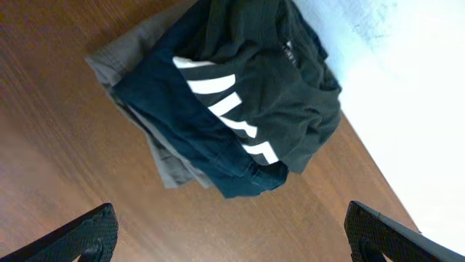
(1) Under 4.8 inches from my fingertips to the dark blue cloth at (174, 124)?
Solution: no
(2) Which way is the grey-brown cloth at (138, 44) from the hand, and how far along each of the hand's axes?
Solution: Looks like 5 inches left, 2 inches up and 10 inches forward.
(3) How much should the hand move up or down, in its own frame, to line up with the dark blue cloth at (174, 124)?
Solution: The up/down move of the end effector in its own frame that lines it up with the dark blue cloth at (174, 124) is 2 inches down.
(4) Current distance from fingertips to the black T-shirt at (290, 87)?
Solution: It measures 8 inches.
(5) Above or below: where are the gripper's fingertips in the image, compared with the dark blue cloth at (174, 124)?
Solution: In the image, the gripper's fingertips are below the dark blue cloth at (174, 124).
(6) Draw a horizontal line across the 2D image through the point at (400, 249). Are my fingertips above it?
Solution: Yes.
